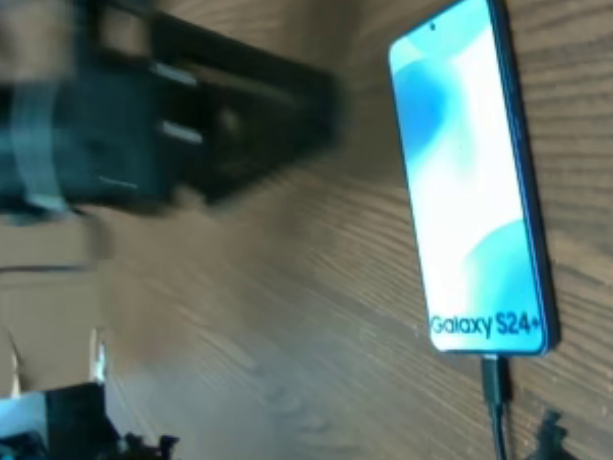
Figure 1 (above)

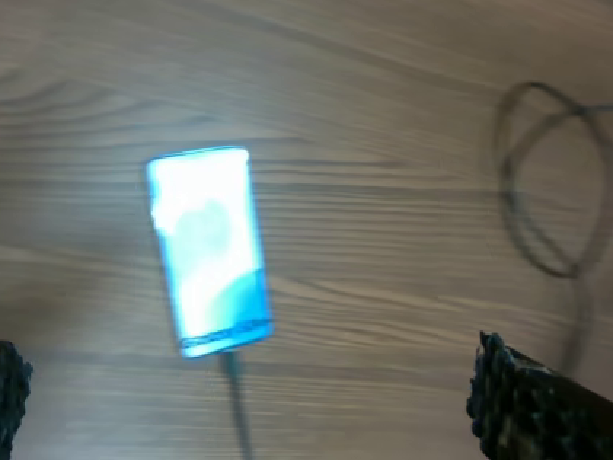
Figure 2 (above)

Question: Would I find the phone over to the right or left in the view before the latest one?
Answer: right

